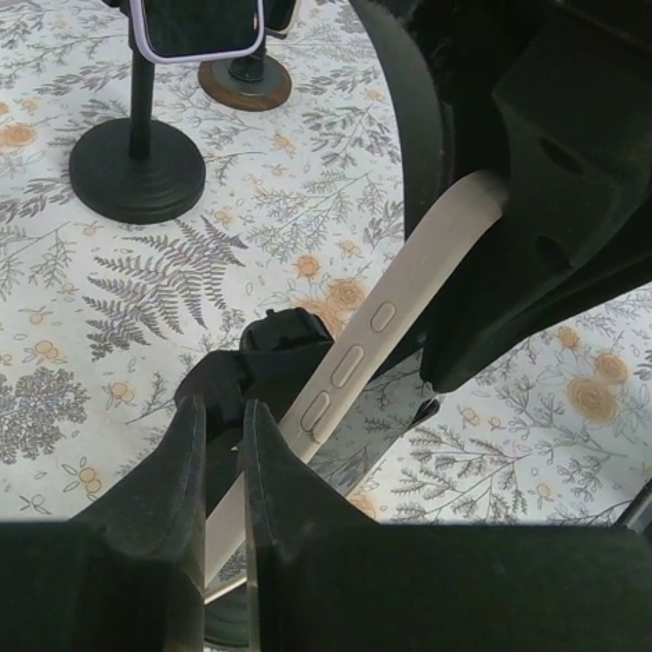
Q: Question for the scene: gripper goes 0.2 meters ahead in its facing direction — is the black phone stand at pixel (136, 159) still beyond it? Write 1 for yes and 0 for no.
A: 1
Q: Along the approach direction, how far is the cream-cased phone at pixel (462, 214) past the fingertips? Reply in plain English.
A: 0.014 meters or so.
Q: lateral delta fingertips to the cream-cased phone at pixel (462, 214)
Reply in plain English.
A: Approximately 0.047 meters right.
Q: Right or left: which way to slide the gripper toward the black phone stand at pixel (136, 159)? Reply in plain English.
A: Looks like left.
